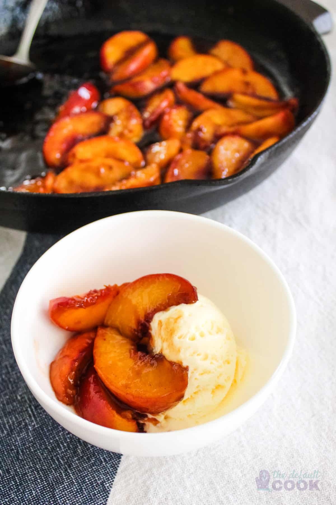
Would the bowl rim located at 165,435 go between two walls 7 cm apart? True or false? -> False.
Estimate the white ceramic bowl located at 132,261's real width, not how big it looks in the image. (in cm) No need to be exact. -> About 12 cm.
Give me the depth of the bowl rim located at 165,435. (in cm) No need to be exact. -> Depth: 30 cm.
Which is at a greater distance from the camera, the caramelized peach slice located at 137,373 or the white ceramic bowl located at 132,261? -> The white ceramic bowl sits farther back.
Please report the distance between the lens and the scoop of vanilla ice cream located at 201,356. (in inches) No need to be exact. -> About 13 in from the camera.
